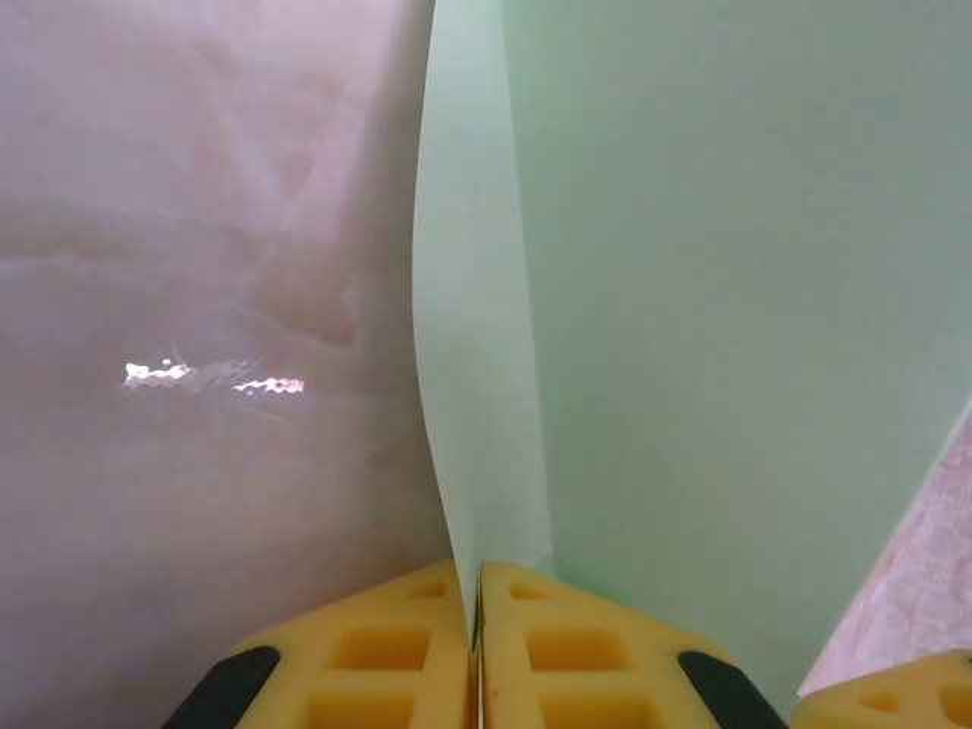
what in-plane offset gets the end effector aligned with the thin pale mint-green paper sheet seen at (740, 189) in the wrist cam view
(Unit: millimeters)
right: 44 and up: 55

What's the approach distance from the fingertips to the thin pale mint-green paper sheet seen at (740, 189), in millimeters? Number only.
35

